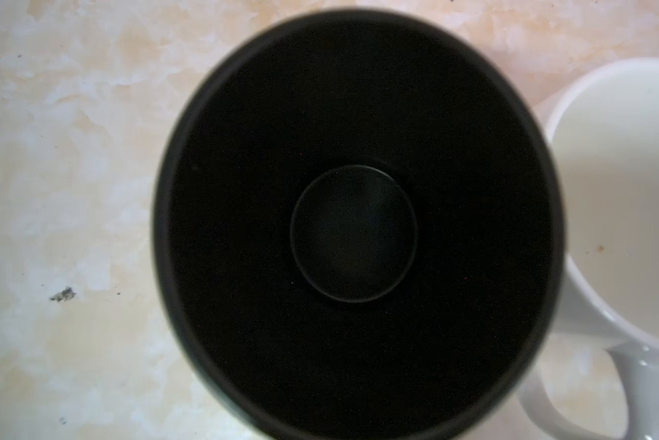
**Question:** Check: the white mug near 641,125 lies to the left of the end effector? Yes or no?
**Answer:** No

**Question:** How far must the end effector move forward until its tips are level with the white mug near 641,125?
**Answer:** About 3.8 cm

